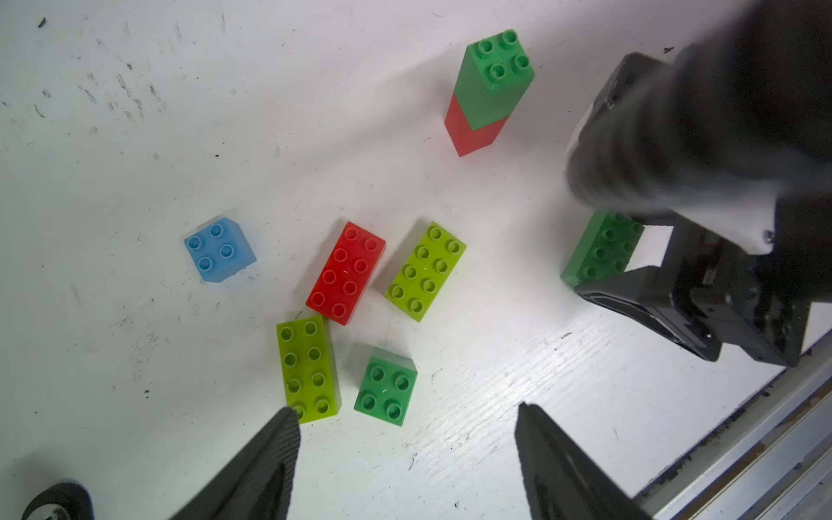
which way should the dark green brick at <601, 249> move sideways to be horizontally centered in the image? one word please. Format: JSON
Answer:
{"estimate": "left"}
Which horizontal side of the robot's hand does the small green brick at <386, 387> occupy in the photo? Format: JSON
Answer:
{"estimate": "left"}
Which vertical direction in the image is the dark green brick at <601, 249> from the small green brick at <386, 387>? Answer up or down. Format: JSON
Answer:
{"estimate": "up"}
